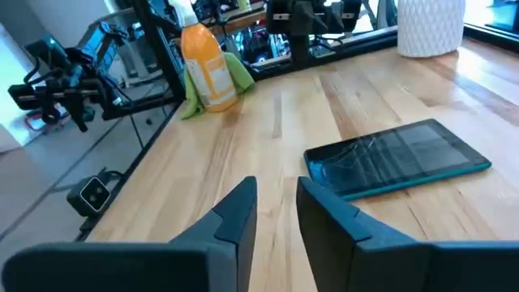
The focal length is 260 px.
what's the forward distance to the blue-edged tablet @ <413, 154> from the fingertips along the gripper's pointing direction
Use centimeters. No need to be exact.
21

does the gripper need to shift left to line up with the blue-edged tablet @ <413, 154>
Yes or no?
No.

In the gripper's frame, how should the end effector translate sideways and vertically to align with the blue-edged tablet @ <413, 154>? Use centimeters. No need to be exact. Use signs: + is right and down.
18, 7

